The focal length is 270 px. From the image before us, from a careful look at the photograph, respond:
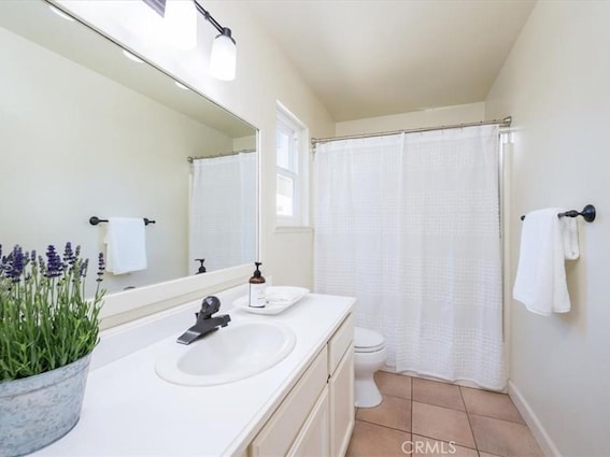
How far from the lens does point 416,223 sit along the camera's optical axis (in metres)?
2.06

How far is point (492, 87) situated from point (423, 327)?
209 centimetres

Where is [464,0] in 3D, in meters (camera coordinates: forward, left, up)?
(1.48, -0.85, 1.23)

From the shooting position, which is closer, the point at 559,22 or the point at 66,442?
the point at 66,442

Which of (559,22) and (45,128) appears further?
(559,22)

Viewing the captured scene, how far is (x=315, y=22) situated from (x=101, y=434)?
203 centimetres

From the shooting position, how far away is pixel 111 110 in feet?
2.90

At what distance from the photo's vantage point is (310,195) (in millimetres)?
2368

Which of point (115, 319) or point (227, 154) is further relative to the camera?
point (227, 154)

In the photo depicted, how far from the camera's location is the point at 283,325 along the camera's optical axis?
3.52 feet

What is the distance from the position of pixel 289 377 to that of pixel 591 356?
47.0 inches

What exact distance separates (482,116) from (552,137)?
1.56m

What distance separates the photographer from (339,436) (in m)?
1.23

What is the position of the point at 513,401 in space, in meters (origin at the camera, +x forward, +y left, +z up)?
(1.79, -1.35, -1.12)

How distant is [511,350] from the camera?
1862 millimetres

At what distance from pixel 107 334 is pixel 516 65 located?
2591mm

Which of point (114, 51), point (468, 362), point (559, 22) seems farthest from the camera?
point (468, 362)

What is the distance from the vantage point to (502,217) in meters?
1.95

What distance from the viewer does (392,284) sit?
2129 millimetres

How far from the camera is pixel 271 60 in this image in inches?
68.7

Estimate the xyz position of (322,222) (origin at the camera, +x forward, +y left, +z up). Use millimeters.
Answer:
(2336, -147, 56)

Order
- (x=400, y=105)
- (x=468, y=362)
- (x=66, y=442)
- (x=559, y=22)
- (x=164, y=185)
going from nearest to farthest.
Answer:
(x=66, y=442)
(x=164, y=185)
(x=559, y=22)
(x=468, y=362)
(x=400, y=105)

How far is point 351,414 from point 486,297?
3.99ft
